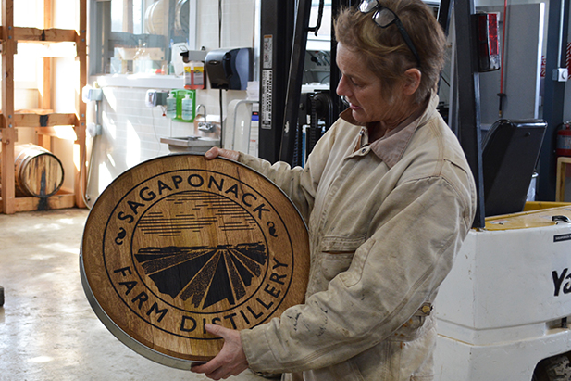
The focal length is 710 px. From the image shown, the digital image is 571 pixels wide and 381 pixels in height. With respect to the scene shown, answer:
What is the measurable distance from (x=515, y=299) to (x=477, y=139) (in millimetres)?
769

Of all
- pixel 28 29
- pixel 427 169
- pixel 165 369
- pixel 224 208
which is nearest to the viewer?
pixel 427 169

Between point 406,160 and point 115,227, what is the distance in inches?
29.1

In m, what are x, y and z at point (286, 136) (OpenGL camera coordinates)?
(0.00, 0.29, -3.83)

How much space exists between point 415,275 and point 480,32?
1.63 metres

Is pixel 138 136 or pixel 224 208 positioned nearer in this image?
pixel 224 208

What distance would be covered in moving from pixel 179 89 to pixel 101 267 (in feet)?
20.6

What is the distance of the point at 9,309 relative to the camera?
537cm

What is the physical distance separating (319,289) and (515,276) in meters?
1.66

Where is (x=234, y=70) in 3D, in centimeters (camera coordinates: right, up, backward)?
(-49, 115, -677)

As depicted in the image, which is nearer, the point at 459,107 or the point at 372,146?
the point at 372,146

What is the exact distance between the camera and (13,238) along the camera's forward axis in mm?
7574

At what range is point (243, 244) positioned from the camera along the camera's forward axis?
72.5 inches

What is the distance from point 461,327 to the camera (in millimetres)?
3151

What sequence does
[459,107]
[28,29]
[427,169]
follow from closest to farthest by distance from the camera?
[427,169] → [459,107] → [28,29]

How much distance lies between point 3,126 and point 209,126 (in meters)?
3.09

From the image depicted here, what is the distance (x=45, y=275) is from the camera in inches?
247

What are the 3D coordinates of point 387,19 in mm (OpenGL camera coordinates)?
(231, 389, -1605)

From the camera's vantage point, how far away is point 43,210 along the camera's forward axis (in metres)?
9.19

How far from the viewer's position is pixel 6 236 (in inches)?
301

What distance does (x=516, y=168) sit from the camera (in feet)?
11.6

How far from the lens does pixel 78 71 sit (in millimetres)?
9319

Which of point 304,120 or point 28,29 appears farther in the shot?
point 28,29
